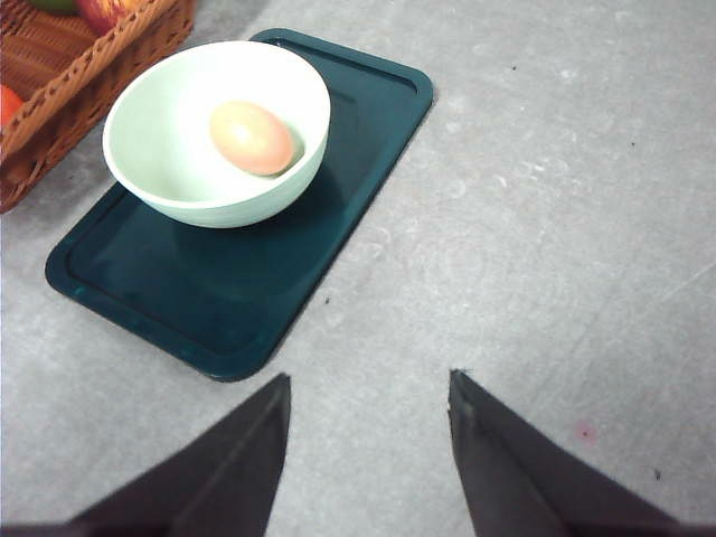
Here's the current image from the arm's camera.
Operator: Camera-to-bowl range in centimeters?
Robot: roughly 32.6 centimeters
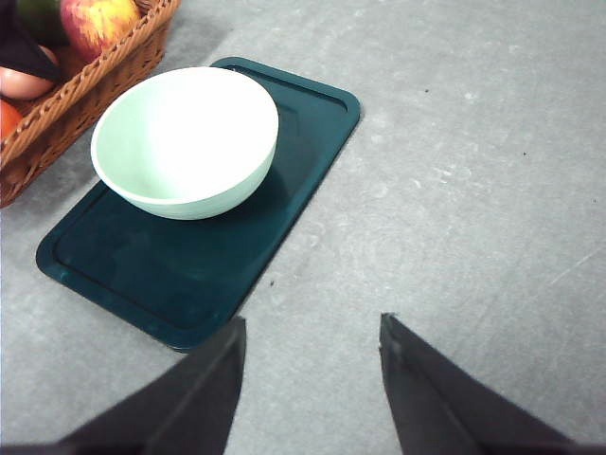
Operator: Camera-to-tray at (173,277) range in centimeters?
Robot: roughly 31.2 centimeters
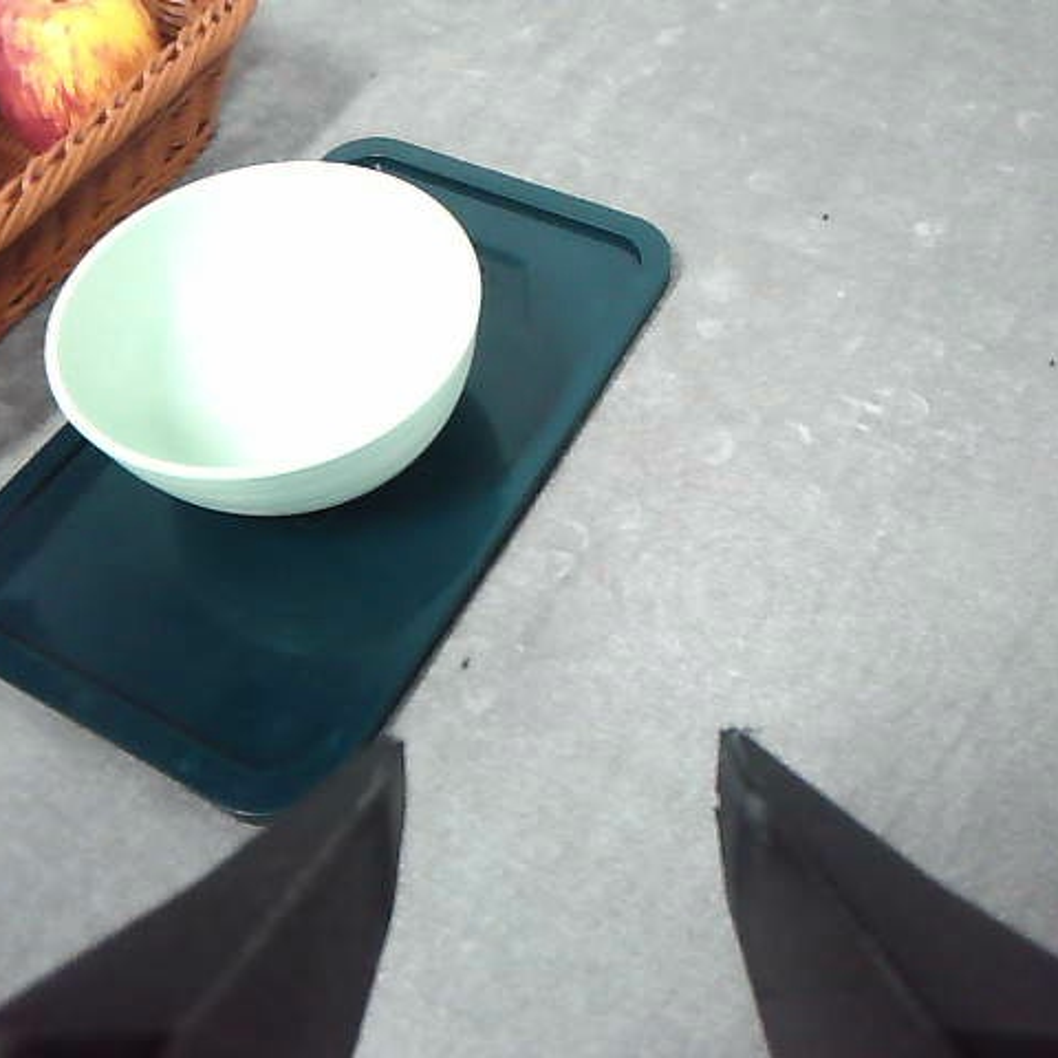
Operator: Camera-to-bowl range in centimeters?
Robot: roughly 35.9 centimeters
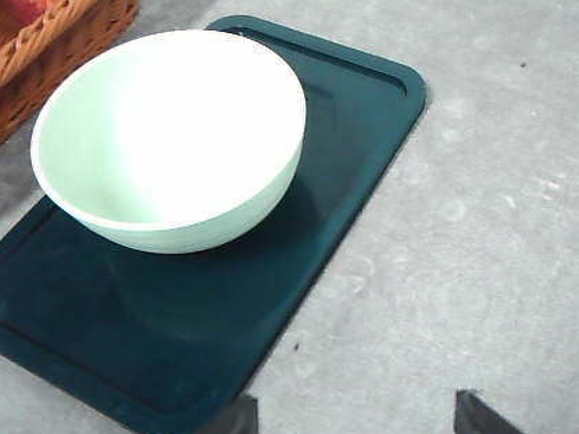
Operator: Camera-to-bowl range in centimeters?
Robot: roughly 35.9 centimeters
